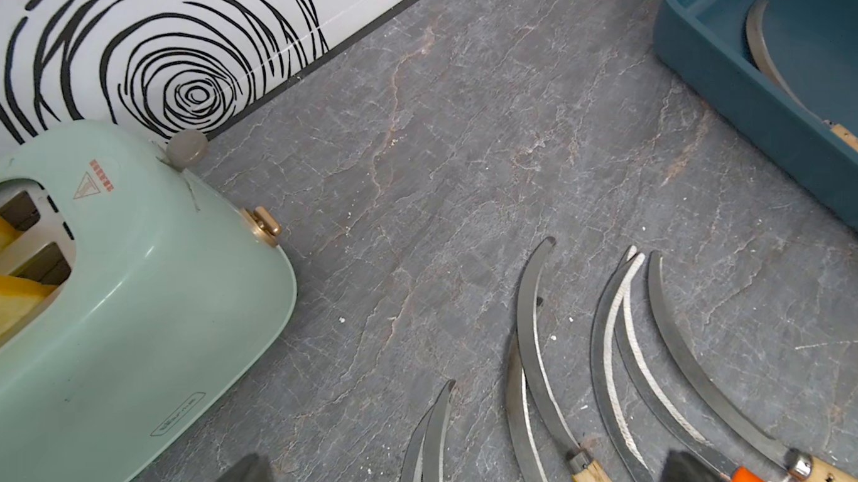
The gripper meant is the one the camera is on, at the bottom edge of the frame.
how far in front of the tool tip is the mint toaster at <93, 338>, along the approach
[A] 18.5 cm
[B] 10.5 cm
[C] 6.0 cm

B

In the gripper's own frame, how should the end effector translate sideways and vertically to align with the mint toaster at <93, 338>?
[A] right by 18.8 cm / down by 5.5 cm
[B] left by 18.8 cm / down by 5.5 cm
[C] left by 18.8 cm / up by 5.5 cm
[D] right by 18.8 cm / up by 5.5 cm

B

